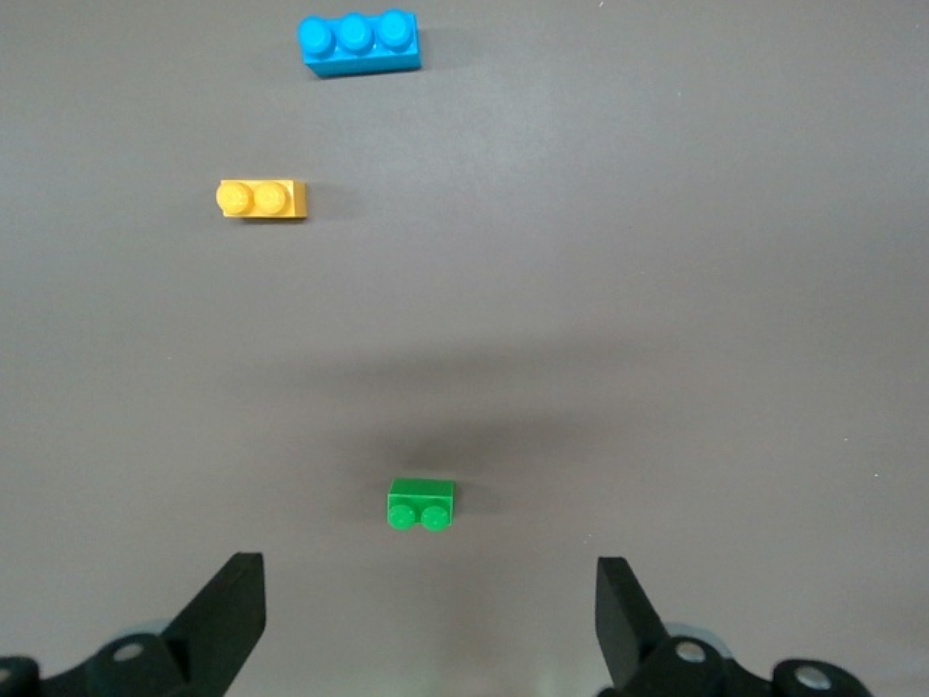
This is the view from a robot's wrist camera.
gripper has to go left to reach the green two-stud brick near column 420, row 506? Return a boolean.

True

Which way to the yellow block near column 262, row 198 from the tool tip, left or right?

Left.

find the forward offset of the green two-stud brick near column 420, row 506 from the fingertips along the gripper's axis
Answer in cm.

36.4 centimetres.

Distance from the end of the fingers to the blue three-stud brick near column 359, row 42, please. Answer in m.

0.416 metres.

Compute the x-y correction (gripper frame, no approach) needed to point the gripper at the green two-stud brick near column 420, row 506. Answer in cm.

Left 3.7 centimetres, then down 11.4 centimetres.

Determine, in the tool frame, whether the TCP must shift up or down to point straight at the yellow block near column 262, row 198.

Up.

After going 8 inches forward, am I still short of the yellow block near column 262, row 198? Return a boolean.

True

